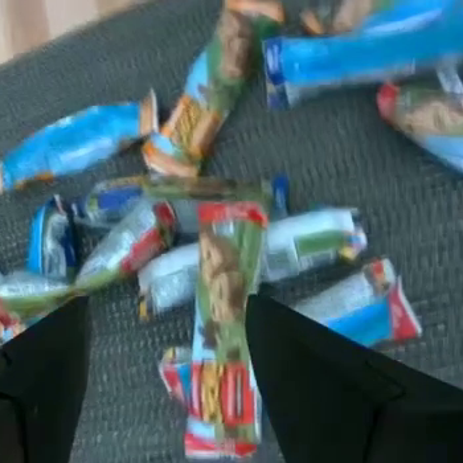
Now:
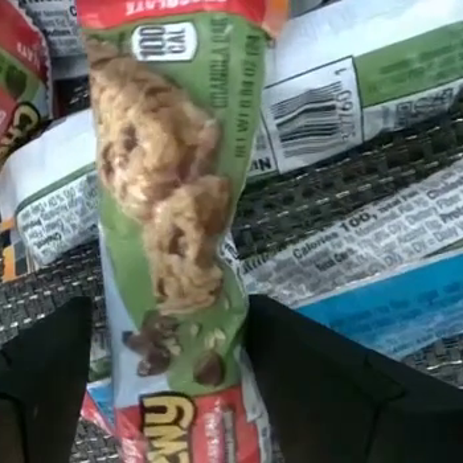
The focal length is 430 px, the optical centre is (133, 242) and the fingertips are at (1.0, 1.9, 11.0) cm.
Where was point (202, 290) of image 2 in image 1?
[230, 315]
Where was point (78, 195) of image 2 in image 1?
[181, 279]
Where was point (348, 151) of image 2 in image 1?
[298, 275]
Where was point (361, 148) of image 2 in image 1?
[303, 275]
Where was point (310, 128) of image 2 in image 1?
[280, 263]
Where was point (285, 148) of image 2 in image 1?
[271, 270]
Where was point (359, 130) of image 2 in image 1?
[298, 265]
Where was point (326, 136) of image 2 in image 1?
[286, 267]
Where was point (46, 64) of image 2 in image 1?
[173, 226]
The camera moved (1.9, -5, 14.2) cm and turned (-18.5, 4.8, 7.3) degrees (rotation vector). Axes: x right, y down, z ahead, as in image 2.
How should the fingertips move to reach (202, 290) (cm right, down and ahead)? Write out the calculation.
Match in image 1: (230, 315)
Lens distortion: small
Corrected for the turn = (230, 315) rotated by (18.5, -4.8, -7.3) degrees = (192, 165)
Shift in y = 165 - 290 = -125 px
Pixels from centre = 165 - 242 = -77 px
Depth = (focal length × move down - pixels from centre × move ahead) / shift = (430 × (-5) - (-77) × 14.2) / (-125) = (-2150 - (-1093.4)) / (-125) = -1056.6 / (-125) = 8.5 cm
Right of the camera = (x - centre x) × depth / focal length = (202 - 133) × 8.5 / 430 = 1.4 cm
Down from the camera = (y - centre y) × depth / focal length = (290 - 242) × 8.5 / 430 = 0.9 cm
From the fingertips = (right, down, depth) - fingertips = (1.4, 0.9, 8.5) - (1.0, 1.9, 11.0) = (0.4, -1.0, -2.5) cm
Would the fingertips close on that exact spot? maybe
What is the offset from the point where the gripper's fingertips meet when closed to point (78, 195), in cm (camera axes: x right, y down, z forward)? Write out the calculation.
Match in image 1: (181, 279)
Lens distortion: small
Corrected for the turn = (181, 279) rotated by (18.5, -4.8, -7.3) degrees = (141, 134)
Shift in x = 141 - 78 = 63 px
Pixels from centre = 141 - 133 = 8 px
Depth = (focal length × move right - pixels from centre × move ahead) / shift = (430 × 1.9 - 8 × 14.2) / 63 = (817 - 113.6) / 63 = 703.4 / 63 = 11.2 cm
Right of the camera = (x - centre x) × depth / focal length = (78 - 133) × 11.2 / 430 = -1.4 cm
Down from the camera = (y - centre y) × depth / focal length = (195 - 242) × 11.2 / 430 = -1.2 cm
From the fingertips = (right, down, depth) - fingertips = (-1.4, -1.2, 11.2) - (1.0, 1.9, 11.0) = (-2.4, -3.1, 0.2) cm
Would the fingertips close on that exact spot? no
